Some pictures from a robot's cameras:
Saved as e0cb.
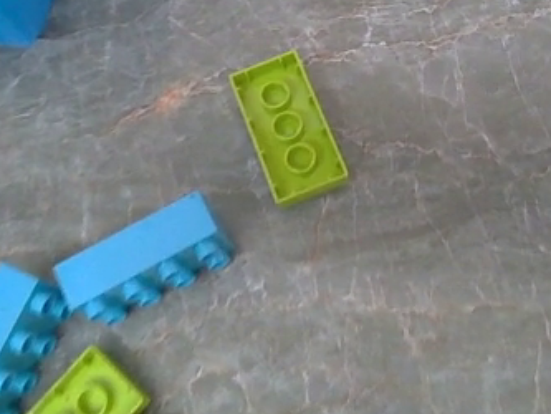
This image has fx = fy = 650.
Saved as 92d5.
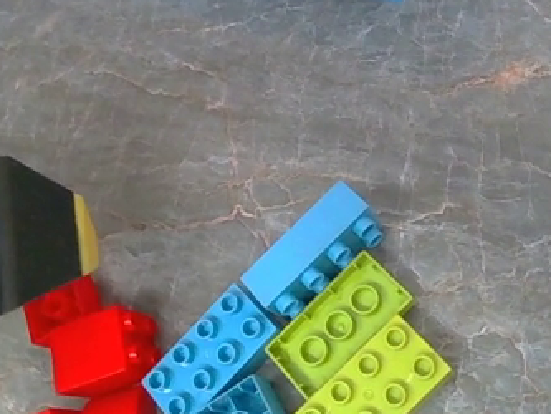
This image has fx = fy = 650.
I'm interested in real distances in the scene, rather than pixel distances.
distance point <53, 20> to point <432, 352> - 33.3cm.
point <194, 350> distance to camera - 30.0cm.
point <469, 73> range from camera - 32.0cm.
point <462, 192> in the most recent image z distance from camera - 30.1cm.
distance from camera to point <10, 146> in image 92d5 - 41.1cm.
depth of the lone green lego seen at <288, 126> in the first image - 28.0cm.
